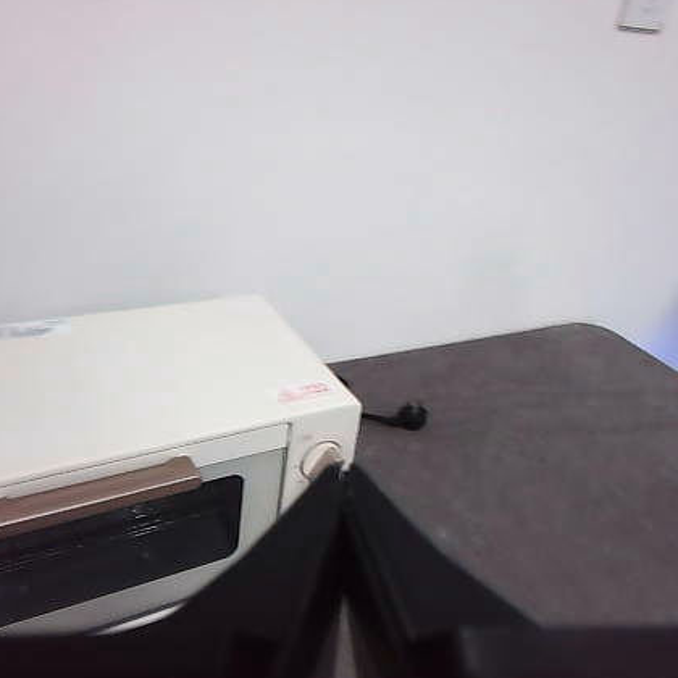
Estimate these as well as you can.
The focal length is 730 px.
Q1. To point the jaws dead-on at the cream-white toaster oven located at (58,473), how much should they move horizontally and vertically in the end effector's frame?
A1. 0.184 meters to the left / 0.176 meters down

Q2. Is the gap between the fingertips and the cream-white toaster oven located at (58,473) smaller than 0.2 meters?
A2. nope

